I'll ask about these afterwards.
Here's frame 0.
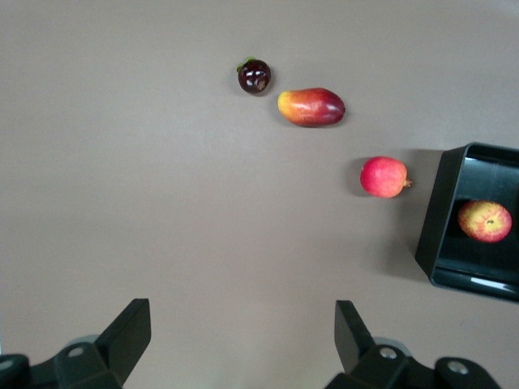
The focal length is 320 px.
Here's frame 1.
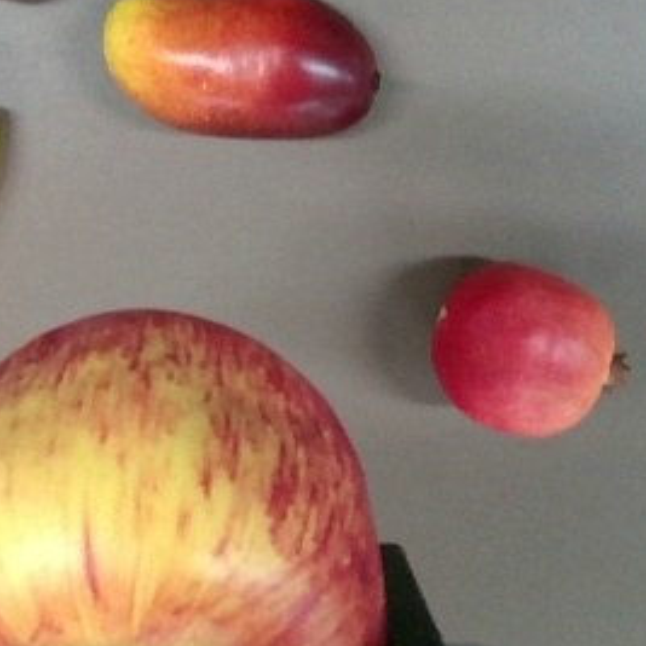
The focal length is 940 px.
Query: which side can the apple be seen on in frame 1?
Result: Left.
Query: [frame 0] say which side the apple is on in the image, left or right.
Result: Right.
